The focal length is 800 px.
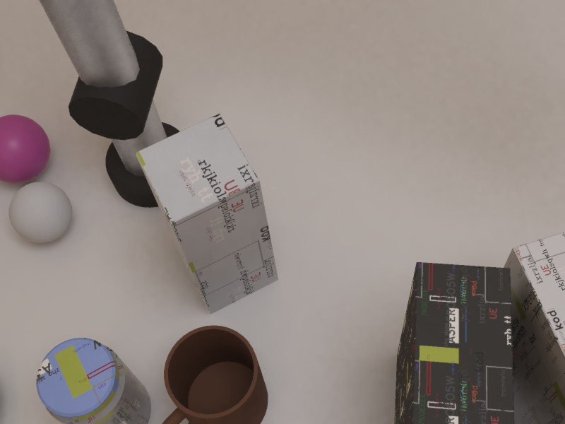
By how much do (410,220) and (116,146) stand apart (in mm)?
278

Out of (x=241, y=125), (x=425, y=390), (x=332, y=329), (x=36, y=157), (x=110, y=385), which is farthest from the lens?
(x=241, y=125)

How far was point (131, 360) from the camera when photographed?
2.307 feet

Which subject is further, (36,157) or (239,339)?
(36,157)

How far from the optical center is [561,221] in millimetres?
735

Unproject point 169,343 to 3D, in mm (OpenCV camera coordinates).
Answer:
(-101, 116, 708)

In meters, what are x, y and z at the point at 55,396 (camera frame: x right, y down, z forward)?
(-0.163, 0.132, 0.572)

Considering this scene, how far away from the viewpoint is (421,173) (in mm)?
768

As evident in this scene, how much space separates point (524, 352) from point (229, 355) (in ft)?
0.814

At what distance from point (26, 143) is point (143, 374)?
242 millimetres

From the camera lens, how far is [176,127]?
810mm

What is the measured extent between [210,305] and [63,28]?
10.57 inches

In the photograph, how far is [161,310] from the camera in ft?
2.369

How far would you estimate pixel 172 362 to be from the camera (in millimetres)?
613

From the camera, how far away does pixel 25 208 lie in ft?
2.350

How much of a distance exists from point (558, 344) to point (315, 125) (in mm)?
384

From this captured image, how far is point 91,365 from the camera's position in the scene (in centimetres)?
58.0

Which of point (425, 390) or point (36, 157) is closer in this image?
point (425, 390)

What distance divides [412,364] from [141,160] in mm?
239

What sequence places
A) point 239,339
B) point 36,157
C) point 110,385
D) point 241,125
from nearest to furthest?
point 110,385
point 239,339
point 36,157
point 241,125

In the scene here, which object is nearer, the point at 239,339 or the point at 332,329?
the point at 239,339

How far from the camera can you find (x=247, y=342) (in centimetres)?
60.7

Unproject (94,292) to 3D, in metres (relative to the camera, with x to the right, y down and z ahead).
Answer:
(-0.173, 0.074, 0.735)
